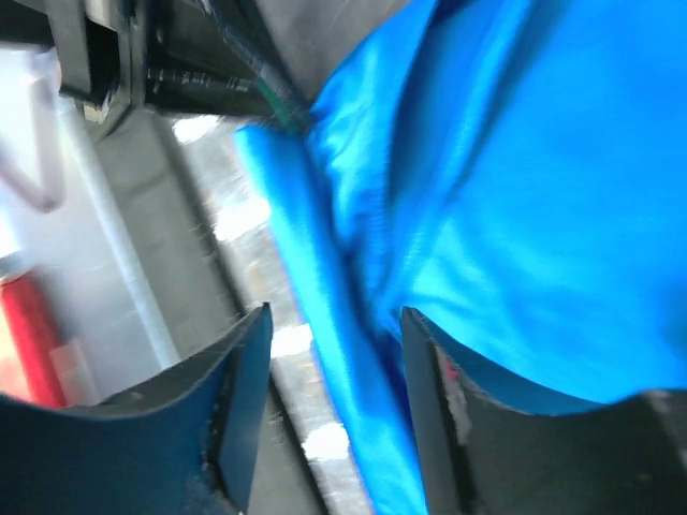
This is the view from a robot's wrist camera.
Query: How far does the camera sit from the blurred napkin located at (505,215)? I need it in inches. No need to be exact. Answer in JSON.
Result: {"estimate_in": 7}
Query: Estimate depth: point (105,78). I need it in inches. No need to be exact. Answer in JSON.
Result: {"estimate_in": 7}
Query: Give me the depth of point (535,296). I need it in inches. No need to be exact. Answer in JSON.
Result: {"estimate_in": 7}
